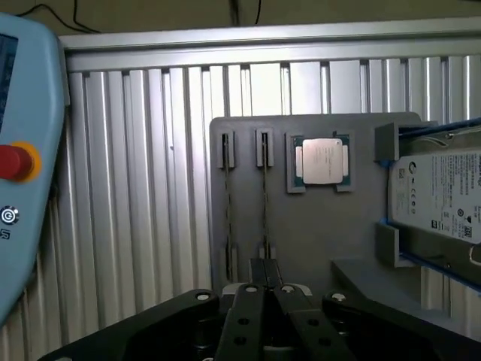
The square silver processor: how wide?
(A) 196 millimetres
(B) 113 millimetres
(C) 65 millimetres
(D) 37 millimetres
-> (D)
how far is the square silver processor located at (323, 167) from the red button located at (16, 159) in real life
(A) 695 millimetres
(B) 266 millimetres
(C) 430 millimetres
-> (B)
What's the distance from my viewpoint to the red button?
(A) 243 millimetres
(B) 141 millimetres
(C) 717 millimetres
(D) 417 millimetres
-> (A)
